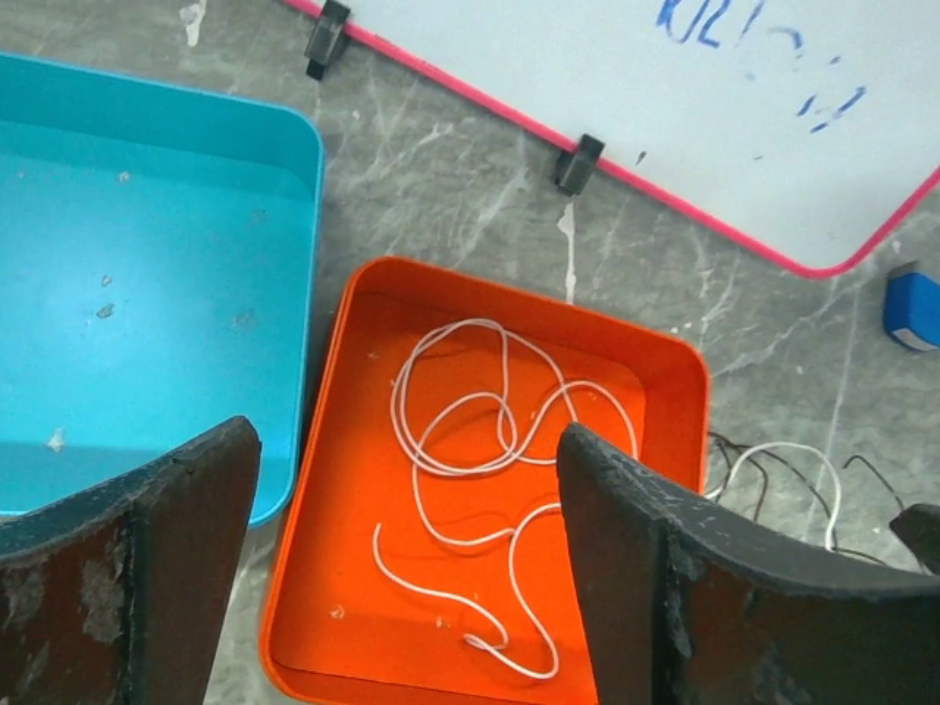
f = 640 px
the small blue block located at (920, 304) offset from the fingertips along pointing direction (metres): 0.211
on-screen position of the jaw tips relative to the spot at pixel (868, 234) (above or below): below
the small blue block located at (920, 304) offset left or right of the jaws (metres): right: 0.327
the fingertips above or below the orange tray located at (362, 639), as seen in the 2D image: above
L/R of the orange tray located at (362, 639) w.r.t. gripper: left
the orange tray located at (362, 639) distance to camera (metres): 0.294
